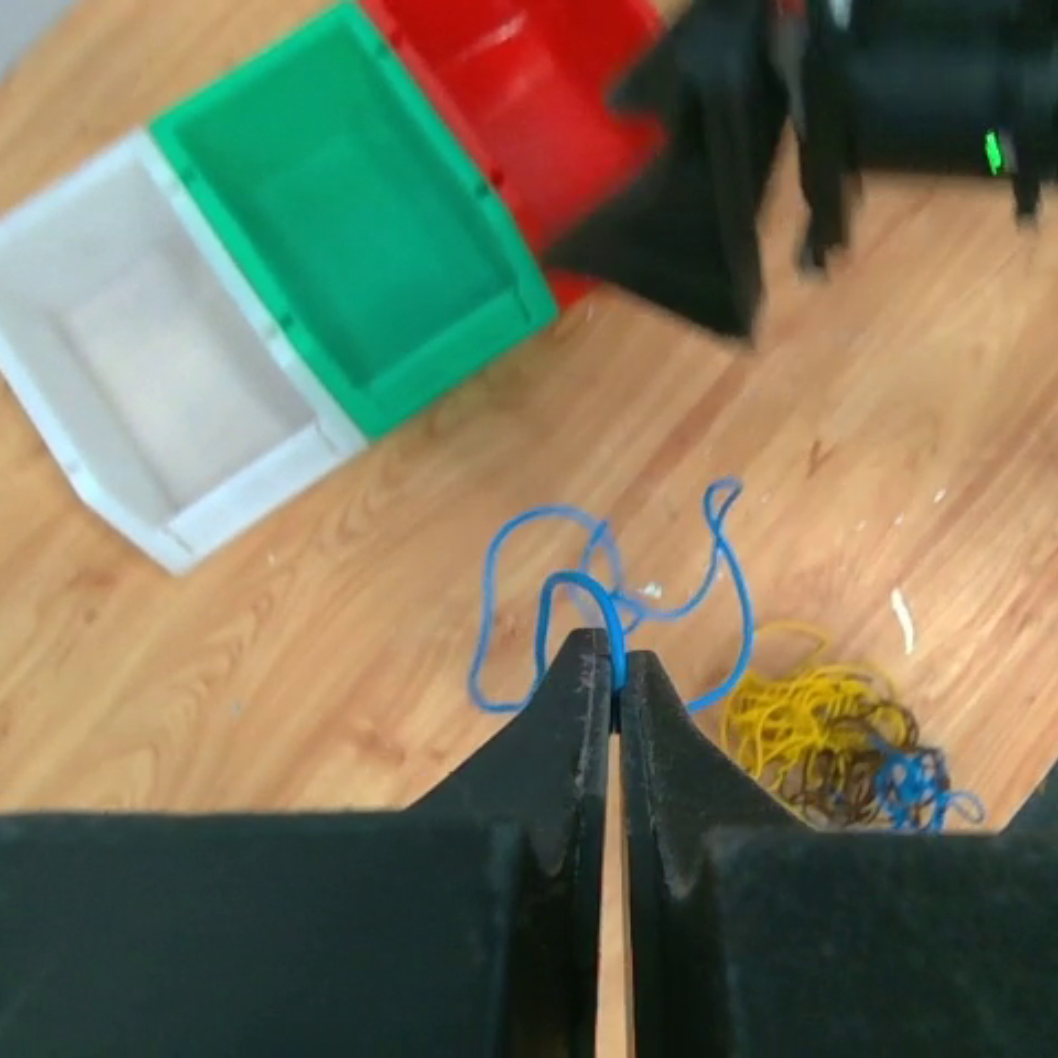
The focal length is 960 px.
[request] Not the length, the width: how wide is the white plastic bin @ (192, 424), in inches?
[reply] 4.7 in
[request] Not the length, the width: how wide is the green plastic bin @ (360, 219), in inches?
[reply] 4.7 in
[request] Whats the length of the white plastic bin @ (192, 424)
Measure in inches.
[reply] 7.3 in
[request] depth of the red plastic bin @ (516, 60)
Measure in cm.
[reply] 54.7 cm
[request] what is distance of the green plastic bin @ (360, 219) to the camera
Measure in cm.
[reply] 53.6 cm
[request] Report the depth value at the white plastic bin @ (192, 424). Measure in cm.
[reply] 52.4 cm
